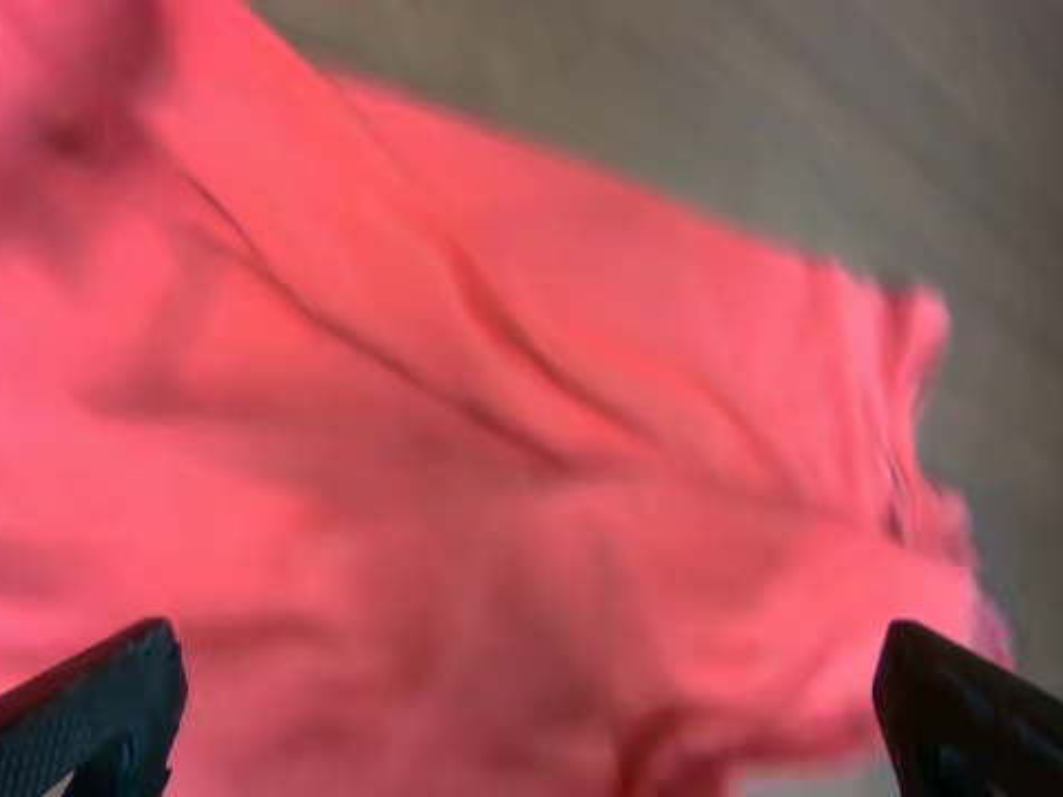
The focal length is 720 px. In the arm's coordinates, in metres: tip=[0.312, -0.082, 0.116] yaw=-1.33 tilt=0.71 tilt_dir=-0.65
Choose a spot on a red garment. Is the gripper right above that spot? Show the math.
Red garment: at (488, 399)
Where the gripper would land: (275, 502)
Gap right in the image ≈ 0.070 m
Gap up in the image ≈ 0.029 m
Image right, in the arm's axes = (cos(yaw), sin(yaw)) = (cos(-1.33), sin(-1.33)) = (0.238, -0.971)
Image up, in the arm's axes = (-sin(yaw), cos(yaw)) = (0.971, 0.238)
Move = gap right · image right + gap up · image up = 0.070 · (0.238, -0.971) + 0.029 · (0.971, 0.238) = (0.045, -0.061) m
Target = tip + move = (0.312, -0.082) + (0.045, -0.061) = (0.357, -0.143) m
Length of the move = √(0.045² + (-0.061)²) = 0.076 m
Lined up (within 0.02 m)? 0.076 ≥ 0.02, so no
